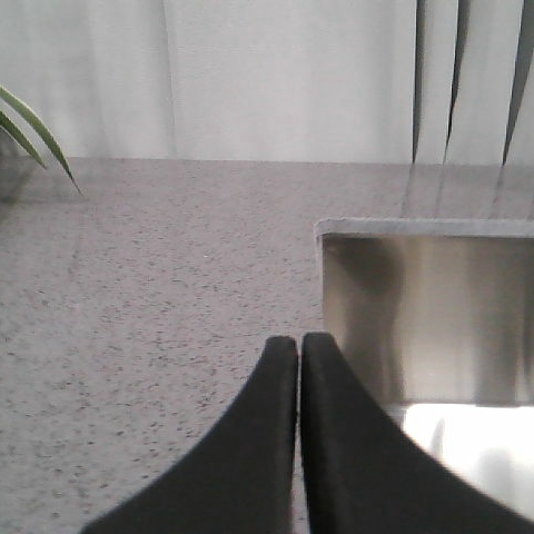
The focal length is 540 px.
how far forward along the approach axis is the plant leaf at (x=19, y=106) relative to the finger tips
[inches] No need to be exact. Around 14 in forward.
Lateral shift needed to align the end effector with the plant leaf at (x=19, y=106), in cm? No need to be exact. About 22 cm left, I think.
